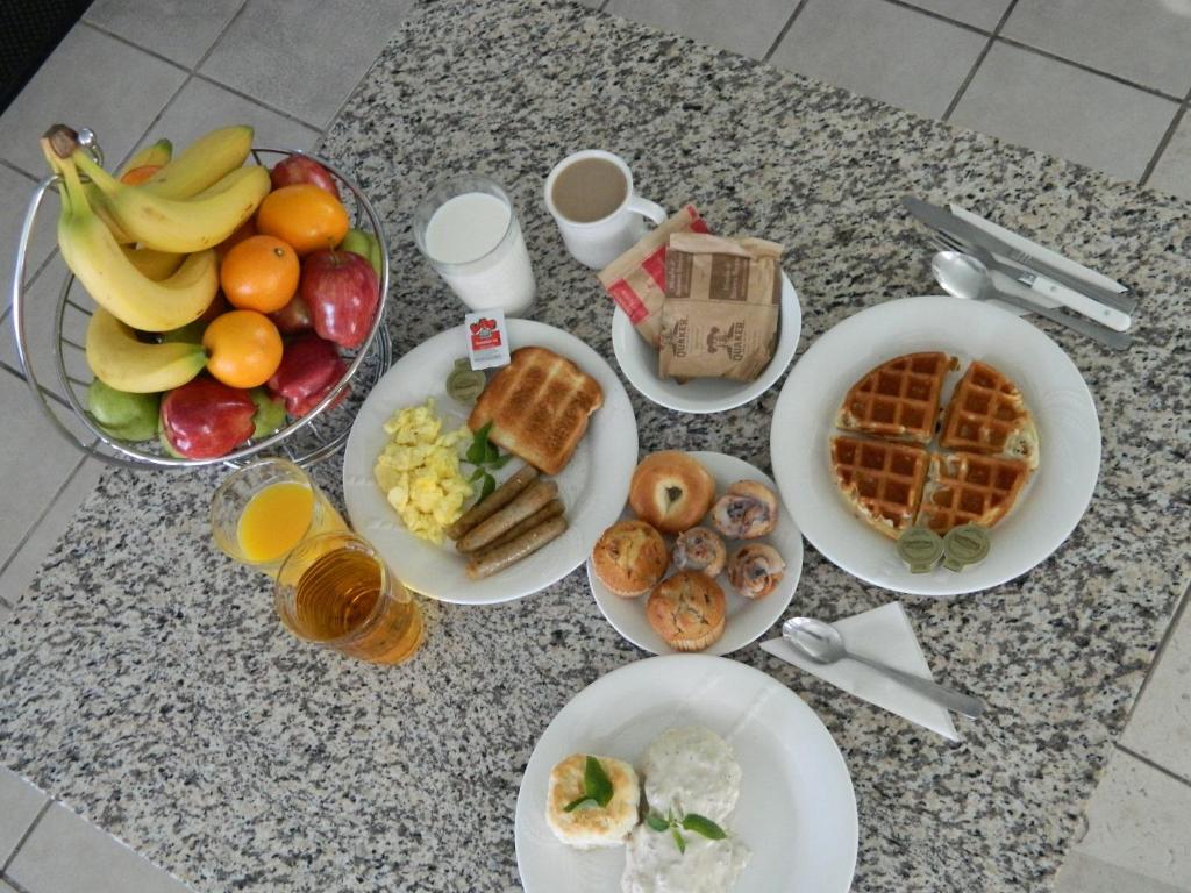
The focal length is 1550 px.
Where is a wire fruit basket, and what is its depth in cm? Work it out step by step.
Location: (154, 455)
Opposite edges: (18, 348), (390, 362)
Apparent size = sqrt((390 - 18)^2 + (362 - 348)^2) = 372 px
Physical size: about 31.8 cm
Depth = focal length * physical size / apparent size = 1550 * 31.8 / 372 = 132.5 cm
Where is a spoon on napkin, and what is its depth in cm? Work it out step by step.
Location: (834, 650)
Opposite edges: (782, 624), (982, 712)
Apparent size = sqrt((982 - 782)^2 + (712 - 624)^2) = 219 px
Physical size: about 16.7 cm
Depth = focal length * physical size / apparent size = 1550 * 16.7 / 219 = 118.2 cm
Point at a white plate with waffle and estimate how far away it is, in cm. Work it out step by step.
Location: (968, 344)
Opposite edges: (772, 430), (1098, 444)
Apparent size = sqrt((1098 - 772)^2 + (444 - 430)^2) = 326 px
Physical size: about 25.4 cm
Depth = focal length * physical size / apparent size = 1550 * 25.4 / 326 = 120.8 cm
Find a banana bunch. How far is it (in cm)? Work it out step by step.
Location: (151, 247)
Opposite edges: (122, 390), (170, 144)
Apparent size = sqrt((170 - 122)^2 + (390 - 144)^2) = 251 px
Physical size: about 18.6 cm
Depth = focal length * physical size / apparent size = 1550 * 18.6 / 251 = 114.9 cm
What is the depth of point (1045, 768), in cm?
114.0
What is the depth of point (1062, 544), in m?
1.188
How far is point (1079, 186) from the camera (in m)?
1.275
